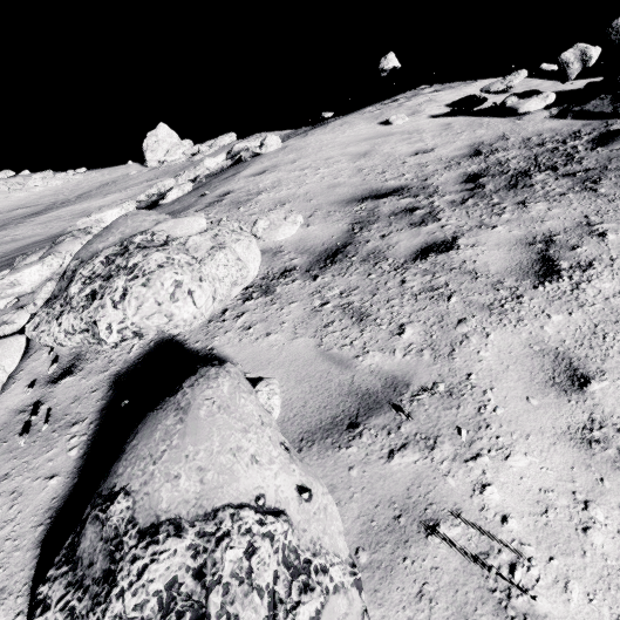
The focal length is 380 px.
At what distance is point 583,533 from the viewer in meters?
1.73

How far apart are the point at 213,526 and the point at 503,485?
1385 millimetres

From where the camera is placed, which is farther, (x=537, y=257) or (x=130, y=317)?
(x=537, y=257)

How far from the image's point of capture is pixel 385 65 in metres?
11.3

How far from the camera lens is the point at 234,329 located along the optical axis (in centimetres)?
359

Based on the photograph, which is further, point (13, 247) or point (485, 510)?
point (13, 247)

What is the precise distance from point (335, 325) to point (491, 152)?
5.26m

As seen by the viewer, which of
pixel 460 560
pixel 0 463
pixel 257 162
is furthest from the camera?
pixel 257 162

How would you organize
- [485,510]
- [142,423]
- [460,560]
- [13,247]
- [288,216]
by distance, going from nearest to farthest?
[460,560], [485,510], [142,423], [288,216], [13,247]

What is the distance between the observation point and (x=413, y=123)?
32.4 ft

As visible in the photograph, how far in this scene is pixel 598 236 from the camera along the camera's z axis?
3.80 meters

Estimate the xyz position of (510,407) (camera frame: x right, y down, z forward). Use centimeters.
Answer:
(116, 56, 230)

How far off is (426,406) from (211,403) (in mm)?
1316

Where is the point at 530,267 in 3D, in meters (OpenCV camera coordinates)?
(1.97, -0.39, 3.52)

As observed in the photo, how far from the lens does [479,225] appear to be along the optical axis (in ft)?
14.6

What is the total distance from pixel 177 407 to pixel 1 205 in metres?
34.2

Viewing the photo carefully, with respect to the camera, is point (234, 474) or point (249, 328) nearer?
point (234, 474)

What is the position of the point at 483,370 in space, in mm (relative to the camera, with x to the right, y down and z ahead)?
(1131, 396, 2572)

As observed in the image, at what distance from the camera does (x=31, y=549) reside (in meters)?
2.03

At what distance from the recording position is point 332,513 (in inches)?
68.4

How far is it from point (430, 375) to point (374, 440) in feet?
2.12

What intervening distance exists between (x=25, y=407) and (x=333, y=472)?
2876 millimetres

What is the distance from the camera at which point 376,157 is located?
7.55m
